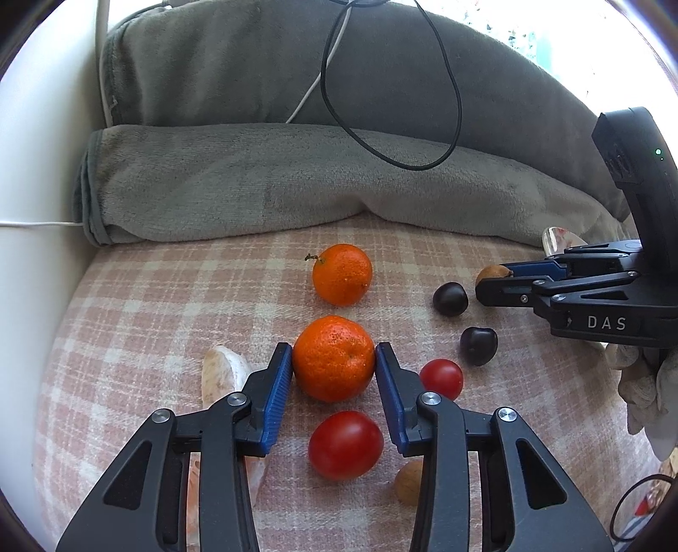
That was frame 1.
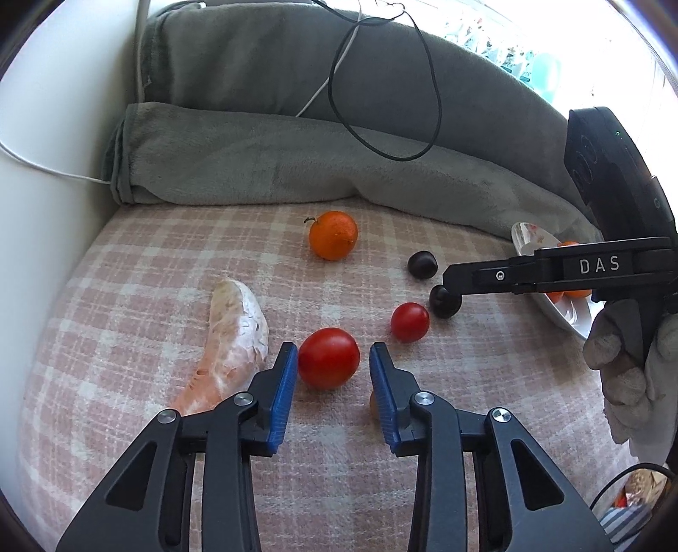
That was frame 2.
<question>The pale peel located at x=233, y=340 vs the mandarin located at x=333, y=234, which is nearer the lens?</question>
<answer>pale peel</answer>
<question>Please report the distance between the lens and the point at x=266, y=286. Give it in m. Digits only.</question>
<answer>0.169</answer>
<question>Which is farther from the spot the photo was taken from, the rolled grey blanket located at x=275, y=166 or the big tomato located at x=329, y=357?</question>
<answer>rolled grey blanket</answer>
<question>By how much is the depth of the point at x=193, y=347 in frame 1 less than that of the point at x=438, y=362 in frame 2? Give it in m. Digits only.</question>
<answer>0.026</answer>
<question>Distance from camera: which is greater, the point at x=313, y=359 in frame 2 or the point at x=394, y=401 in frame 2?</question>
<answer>point at x=313, y=359 in frame 2</answer>
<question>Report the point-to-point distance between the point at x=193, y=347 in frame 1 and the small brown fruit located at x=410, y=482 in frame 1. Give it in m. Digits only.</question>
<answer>0.130</answer>
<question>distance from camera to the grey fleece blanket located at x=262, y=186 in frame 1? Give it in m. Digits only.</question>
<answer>0.177</answer>
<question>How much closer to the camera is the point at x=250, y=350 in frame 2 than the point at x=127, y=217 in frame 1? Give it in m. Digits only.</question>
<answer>0.036</answer>
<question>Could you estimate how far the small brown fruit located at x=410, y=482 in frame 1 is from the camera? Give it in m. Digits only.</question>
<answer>0.083</answer>
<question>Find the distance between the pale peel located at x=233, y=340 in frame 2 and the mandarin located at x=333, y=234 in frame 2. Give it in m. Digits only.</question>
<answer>0.098</answer>
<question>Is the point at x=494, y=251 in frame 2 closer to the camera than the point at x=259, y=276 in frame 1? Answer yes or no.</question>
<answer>No</answer>
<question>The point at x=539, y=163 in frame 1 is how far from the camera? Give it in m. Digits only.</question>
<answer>0.212</answer>
